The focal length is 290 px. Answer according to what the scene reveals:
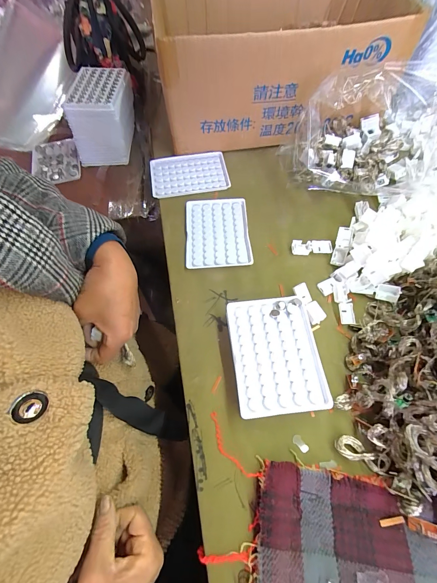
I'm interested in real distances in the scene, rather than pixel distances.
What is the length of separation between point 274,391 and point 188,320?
13.8 centimetres

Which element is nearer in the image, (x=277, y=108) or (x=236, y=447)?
(x=236, y=447)

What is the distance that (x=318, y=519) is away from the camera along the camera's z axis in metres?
0.259

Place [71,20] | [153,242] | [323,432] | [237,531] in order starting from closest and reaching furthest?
[237,531] < [323,432] < [71,20] < [153,242]

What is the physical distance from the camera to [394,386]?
278 millimetres

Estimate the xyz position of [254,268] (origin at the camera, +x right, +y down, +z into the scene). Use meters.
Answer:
(0.051, -0.033, 0.406)

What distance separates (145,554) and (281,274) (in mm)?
339

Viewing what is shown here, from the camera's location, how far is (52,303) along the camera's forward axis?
0.287m

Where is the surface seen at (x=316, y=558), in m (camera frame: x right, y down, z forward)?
(0.084, 0.228, 0.246)

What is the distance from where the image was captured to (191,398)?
32.4 centimetres

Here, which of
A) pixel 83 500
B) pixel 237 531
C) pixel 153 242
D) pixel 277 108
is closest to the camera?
pixel 83 500

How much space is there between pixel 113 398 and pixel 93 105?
0.476 m

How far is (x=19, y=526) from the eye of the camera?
17.2 centimetres

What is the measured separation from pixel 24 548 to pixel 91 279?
0.221 meters

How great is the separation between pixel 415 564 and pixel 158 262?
1030mm

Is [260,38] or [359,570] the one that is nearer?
[359,570]

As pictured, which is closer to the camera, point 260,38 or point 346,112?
point 260,38

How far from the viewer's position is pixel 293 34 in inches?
14.48

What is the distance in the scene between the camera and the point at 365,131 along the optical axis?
46.7 centimetres

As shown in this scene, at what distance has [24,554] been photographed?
194 mm

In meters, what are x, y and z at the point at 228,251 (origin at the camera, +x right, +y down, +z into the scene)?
(0.015, -0.057, 0.414)

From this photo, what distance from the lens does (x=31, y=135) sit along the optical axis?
0.656m

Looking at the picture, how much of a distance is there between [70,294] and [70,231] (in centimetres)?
7.2
